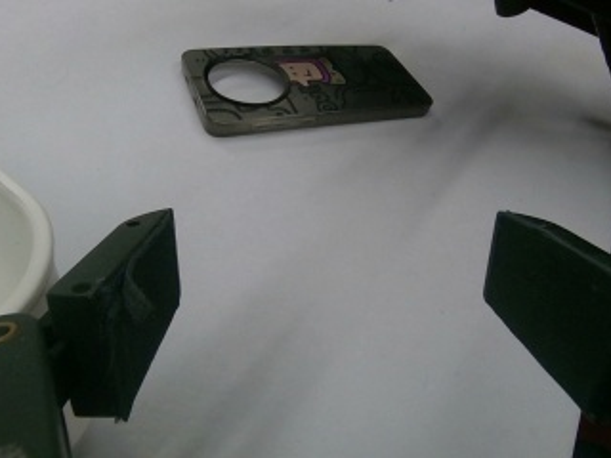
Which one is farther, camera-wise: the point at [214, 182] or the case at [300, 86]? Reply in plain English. Of the point at [214, 182] and the case at [300, 86], the one farther from the camera is the case at [300, 86].
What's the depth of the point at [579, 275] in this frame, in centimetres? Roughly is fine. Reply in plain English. The camera sees the point at [579, 275] at a depth of 8 centimetres.
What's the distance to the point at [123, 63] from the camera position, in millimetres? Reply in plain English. The point at [123, 63] lies at roughly 266 millimetres from the camera.
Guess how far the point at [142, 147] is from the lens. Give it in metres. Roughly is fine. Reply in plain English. The z-distance from the camera to the point at [142, 147] is 0.22 metres.
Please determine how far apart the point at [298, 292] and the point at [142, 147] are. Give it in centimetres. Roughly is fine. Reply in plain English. The point at [298, 292] and the point at [142, 147] are 12 centimetres apart.
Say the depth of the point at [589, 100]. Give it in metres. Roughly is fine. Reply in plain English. The point at [589, 100] lies at roughly 0.37 metres from the camera.
